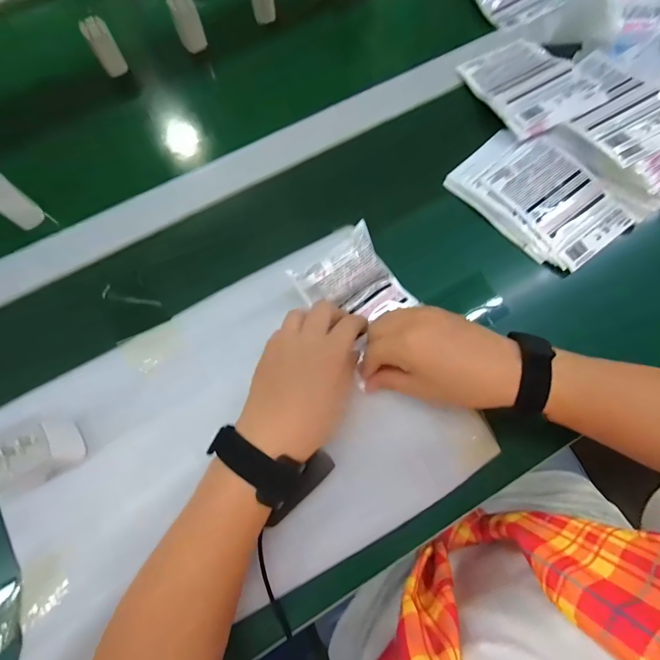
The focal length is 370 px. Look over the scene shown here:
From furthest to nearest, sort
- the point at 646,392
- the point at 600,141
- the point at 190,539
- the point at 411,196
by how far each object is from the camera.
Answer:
the point at 411,196, the point at 600,141, the point at 646,392, the point at 190,539

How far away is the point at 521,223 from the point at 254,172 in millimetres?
495

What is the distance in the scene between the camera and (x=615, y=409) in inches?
11.83

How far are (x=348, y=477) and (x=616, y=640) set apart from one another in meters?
0.200

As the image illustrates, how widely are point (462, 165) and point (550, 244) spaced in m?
0.132

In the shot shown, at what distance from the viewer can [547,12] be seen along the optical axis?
496 millimetres

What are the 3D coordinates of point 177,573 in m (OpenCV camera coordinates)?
(-0.107, 0.171, 0.255)

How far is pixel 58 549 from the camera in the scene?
0.996 ft

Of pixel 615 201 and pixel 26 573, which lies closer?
pixel 26 573

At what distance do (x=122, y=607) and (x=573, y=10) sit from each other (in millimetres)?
775

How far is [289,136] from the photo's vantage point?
0.666 meters

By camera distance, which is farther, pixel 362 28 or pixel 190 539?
pixel 362 28

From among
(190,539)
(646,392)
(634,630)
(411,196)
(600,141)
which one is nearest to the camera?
(634,630)

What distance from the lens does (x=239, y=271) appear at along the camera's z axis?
0.710 meters

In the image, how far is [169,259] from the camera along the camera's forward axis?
638mm

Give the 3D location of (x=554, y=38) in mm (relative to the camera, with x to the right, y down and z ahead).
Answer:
(287, -372, 472)

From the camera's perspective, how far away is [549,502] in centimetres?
44.8

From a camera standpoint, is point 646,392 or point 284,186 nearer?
point 646,392

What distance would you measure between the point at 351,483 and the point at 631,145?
442mm

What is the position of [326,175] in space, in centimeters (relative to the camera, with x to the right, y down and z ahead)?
(-0.6, -28.2, 67.0)

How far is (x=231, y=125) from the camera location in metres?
0.933

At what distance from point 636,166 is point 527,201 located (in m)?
0.100

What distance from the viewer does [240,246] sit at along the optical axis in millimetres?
699
